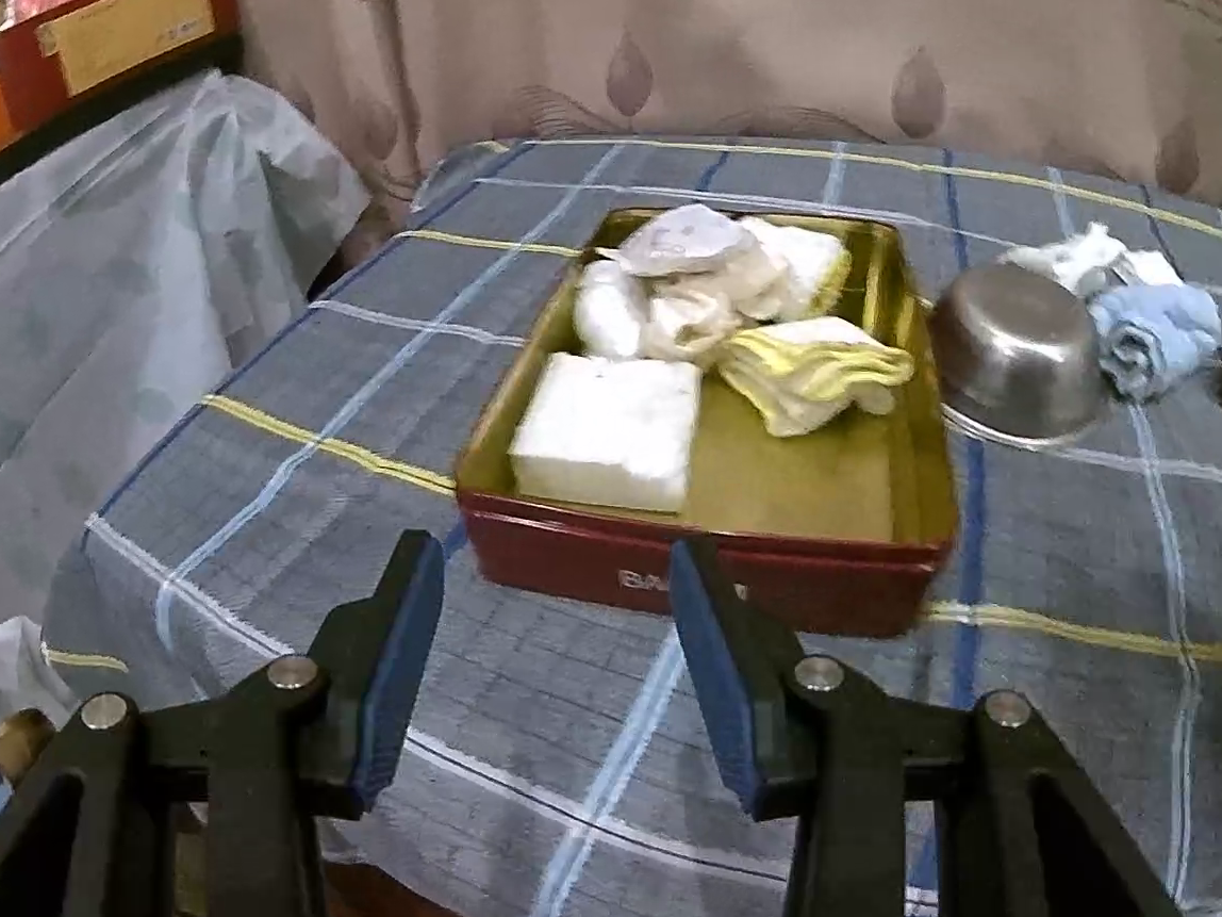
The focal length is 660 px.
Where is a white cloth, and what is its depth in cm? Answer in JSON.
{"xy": [1087, 259], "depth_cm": 29.7}
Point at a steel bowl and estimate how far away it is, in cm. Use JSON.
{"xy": [1018, 355], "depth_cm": 25.0}
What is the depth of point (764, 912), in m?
0.128
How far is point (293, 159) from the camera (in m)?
0.808
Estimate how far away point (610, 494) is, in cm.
25.9
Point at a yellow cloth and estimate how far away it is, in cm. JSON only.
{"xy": [821, 371], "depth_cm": 26.2}
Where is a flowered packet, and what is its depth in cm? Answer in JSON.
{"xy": [688, 243], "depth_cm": 30.0}
